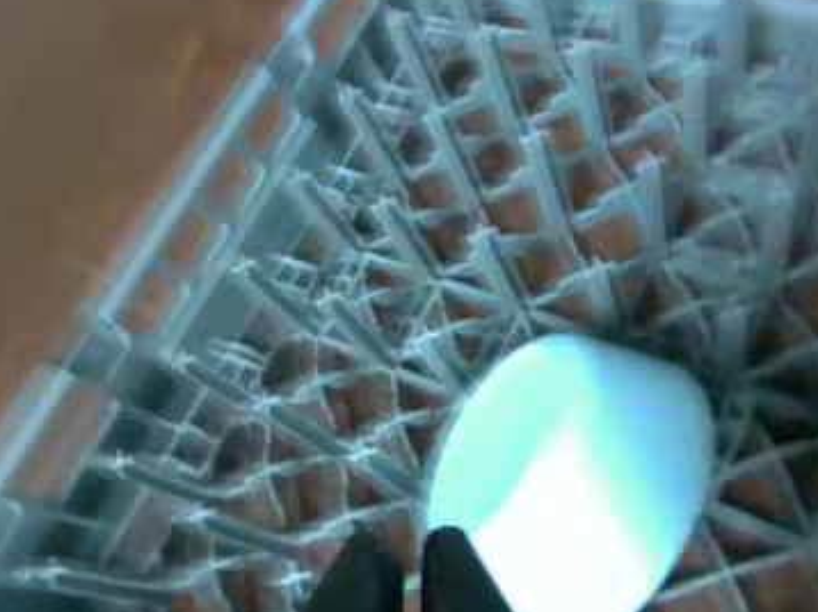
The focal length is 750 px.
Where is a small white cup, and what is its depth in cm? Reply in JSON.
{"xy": [570, 469], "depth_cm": 24.8}
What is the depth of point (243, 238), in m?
0.426
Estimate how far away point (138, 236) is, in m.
0.389
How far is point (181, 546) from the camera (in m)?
0.389
